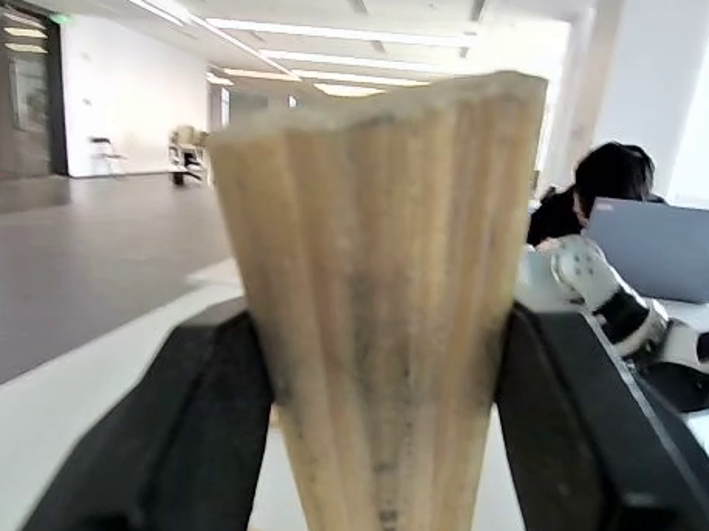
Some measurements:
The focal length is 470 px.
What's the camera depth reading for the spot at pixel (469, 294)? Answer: Around 7.2 centimeters.
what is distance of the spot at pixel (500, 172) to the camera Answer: 6.6 centimeters from the camera.
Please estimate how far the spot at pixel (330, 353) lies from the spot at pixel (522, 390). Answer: That's roughly 3.1 centimeters.
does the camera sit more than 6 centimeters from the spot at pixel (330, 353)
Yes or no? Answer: Yes.
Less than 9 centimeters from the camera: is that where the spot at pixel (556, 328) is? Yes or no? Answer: Yes.
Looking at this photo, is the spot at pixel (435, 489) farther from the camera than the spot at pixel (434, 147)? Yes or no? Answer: Yes.
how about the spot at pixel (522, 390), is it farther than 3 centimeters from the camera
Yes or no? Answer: Yes.
